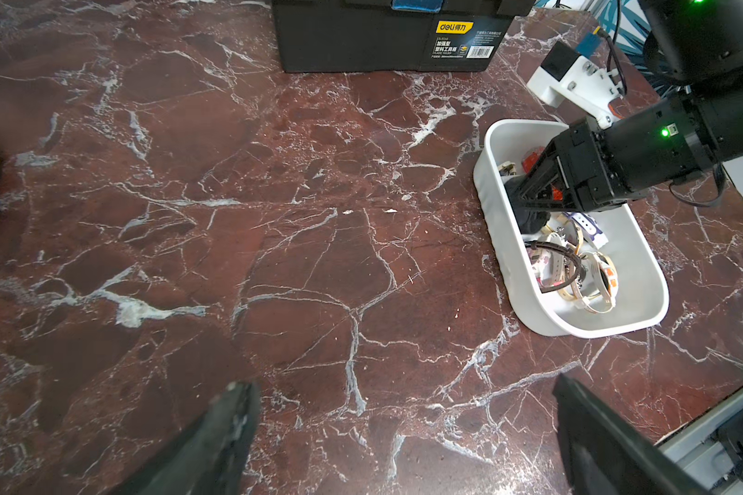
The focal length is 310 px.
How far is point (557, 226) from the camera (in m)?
0.37
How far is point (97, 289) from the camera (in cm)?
25.9
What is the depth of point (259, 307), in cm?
28.2
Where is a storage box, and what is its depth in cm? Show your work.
Pixel: (374, 7)
Edge pixels: (272, 7), (531, 7)
Size in pixels = 531 - 272 = 259 px
Physical size ≈ 33.3 cm
Distance = focal length × physical size / size in pixels = 310 × 33.3 / 259 = 39.9 cm
